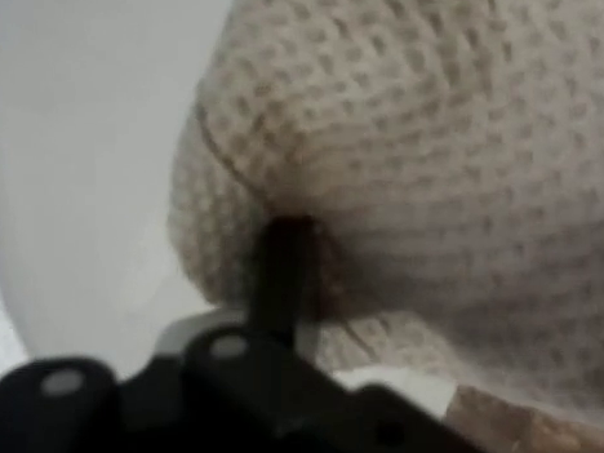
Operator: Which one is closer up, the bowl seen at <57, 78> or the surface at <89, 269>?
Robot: bowl seen at <57, 78>
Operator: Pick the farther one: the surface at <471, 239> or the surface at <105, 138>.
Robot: surface at <105, 138>
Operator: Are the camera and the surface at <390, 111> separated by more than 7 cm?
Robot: Yes
